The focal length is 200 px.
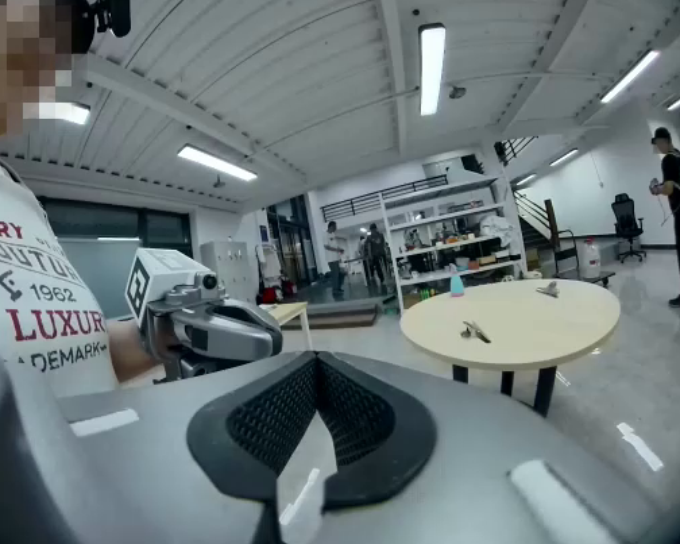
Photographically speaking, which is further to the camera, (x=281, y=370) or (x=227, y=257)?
(x=227, y=257)

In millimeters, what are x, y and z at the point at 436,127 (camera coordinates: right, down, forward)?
(1561, -2175, 2573)

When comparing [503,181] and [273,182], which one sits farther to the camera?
[273,182]

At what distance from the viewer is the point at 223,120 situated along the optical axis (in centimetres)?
169.9

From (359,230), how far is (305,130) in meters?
3.205

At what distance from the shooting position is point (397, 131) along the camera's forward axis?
2603mm

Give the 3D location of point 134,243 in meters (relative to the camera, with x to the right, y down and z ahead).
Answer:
(-3.367, -0.360, 2.376)

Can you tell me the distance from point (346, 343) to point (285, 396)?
9.700 ft

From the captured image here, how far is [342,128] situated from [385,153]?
3.656ft

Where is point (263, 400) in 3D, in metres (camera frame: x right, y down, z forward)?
(-0.027, 0.048, 0.067)

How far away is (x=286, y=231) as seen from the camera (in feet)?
17.448

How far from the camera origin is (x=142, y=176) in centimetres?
201.8

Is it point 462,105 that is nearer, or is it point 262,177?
point 462,105

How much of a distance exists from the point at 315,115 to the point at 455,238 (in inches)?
98.67

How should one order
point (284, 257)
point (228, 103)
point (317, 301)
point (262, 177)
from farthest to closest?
point (284, 257) > point (317, 301) > point (262, 177) > point (228, 103)

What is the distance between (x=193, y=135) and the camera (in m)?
1.697

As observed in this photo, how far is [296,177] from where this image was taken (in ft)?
11.126

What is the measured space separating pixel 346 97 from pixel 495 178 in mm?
2335

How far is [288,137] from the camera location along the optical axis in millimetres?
2333

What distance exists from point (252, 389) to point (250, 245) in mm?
5009

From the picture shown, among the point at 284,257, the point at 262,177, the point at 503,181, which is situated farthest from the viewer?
the point at 284,257

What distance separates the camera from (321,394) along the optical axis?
0.338 feet

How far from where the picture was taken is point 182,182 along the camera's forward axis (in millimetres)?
2628
